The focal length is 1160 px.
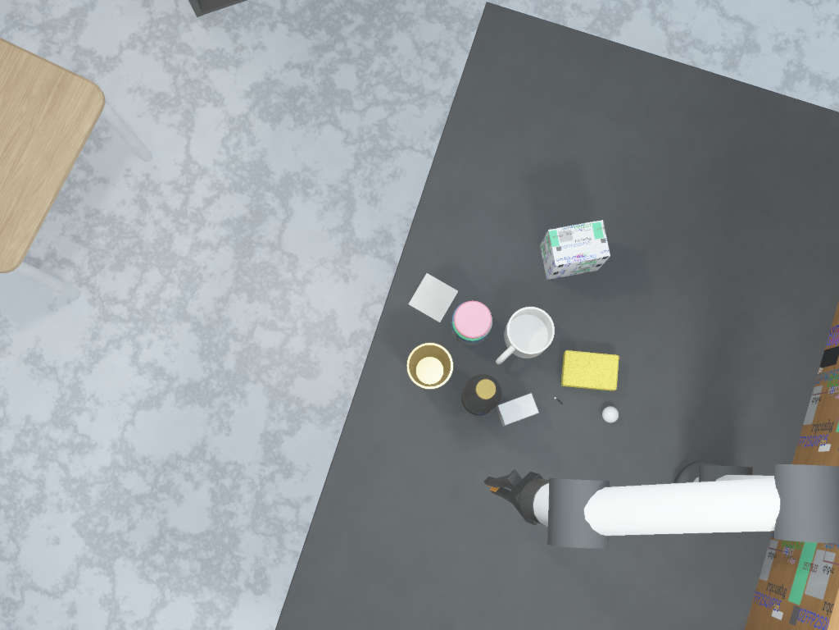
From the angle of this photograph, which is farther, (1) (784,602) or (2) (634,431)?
(2) (634,431)

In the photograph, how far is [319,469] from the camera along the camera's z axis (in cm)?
275.7

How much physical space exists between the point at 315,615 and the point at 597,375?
2.049 feet

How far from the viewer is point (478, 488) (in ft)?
6.505

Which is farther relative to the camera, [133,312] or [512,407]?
[133,312]

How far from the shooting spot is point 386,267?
2.819 meters

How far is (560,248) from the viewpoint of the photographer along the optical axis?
6.204 feet

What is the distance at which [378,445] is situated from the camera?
1993 mm

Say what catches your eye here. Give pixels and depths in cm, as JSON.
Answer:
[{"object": "box", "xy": [574, 249], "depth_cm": 189.1}, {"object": "ball", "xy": [610, 414], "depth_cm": 197.0}]

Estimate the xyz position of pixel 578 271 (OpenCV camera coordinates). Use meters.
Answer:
(0.273, -0.075, 1.994)

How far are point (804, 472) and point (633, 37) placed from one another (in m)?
1.751

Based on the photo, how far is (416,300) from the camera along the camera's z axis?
6.634 feet

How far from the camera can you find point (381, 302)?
9.213ft

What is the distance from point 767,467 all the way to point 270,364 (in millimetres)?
1254

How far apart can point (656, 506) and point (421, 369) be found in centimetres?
61.4

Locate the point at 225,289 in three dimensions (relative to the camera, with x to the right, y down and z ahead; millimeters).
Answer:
(-469, -62, 2814)

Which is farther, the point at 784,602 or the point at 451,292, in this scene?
the point at 451,292

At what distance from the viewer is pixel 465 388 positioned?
1.863 meters
